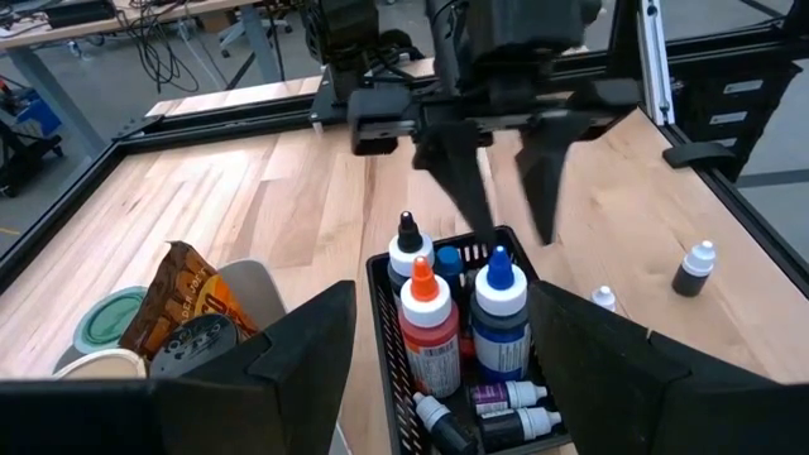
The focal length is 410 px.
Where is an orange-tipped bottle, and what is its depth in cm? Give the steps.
Pixel: (427, 311)
Edges: (401, 328), (458, 326)
Apparent span = sqrt((458 - 401)^2 + (328 - 326)^2) = 57 px
True span ≈ 3.2 cm
Depth = focal length * true span / apparent span = 410 * 3.2 / 57 = 23.0 cm
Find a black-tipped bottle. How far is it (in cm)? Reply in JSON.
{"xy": [411, 244], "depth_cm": 24.4}
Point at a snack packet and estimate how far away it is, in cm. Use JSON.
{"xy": [190, 291], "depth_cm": 24.5}
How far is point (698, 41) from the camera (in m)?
0.552
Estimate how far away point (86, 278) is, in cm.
42.7
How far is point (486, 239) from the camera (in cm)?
23.9
